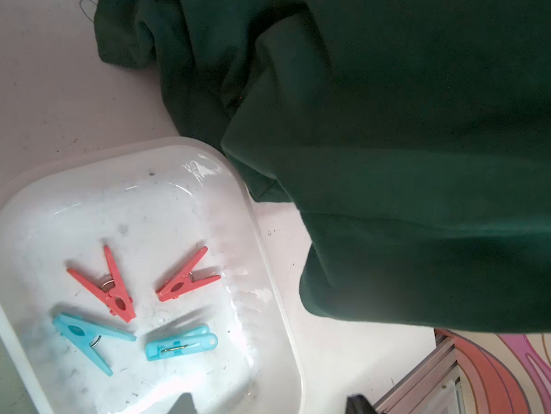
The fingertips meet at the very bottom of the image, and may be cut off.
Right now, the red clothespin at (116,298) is 18.6 cm from the gripper tips.
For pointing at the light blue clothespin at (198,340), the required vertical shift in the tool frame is down.
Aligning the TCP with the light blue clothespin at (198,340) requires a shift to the left.
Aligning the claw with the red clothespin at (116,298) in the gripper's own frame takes 11.9 cm left and 5.9 cm down.
